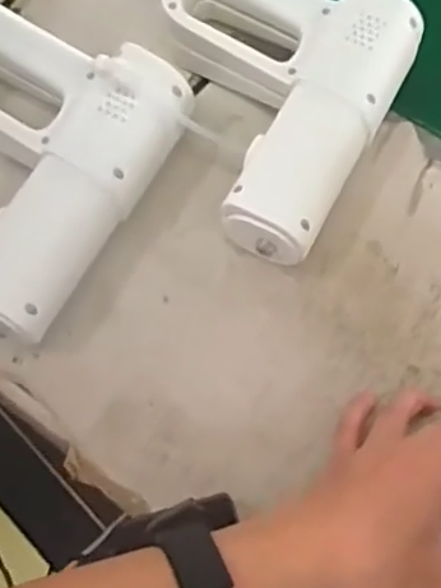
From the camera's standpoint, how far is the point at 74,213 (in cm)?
48.6

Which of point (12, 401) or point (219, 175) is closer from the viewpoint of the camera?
point (12, 401)

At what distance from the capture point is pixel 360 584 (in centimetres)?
37.6

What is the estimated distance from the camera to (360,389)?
48.7 cm

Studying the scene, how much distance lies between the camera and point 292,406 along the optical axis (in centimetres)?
48.4

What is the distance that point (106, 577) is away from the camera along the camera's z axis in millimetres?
370

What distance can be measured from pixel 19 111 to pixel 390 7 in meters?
0.30

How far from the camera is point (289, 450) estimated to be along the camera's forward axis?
475mm

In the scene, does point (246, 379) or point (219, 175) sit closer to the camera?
point (246, 379)

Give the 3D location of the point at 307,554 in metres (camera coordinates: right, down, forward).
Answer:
(0.044, 0.129, 0.368)

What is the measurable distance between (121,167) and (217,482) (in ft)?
0.70

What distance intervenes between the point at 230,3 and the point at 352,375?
299mm

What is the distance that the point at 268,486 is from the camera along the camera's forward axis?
46.8 cm

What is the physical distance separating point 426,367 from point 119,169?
0.24 m

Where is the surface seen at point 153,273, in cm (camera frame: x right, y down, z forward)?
(-4.7, -1.4, 52.2)

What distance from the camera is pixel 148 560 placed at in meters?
0.38

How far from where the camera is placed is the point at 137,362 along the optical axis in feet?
1.62

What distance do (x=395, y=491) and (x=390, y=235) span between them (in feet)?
0.67

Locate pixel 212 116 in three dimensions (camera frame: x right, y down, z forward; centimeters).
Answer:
(-0.6, -13.7, 57.1)

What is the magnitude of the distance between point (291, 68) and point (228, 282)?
0.16 metres

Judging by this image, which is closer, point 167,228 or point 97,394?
point 97,394
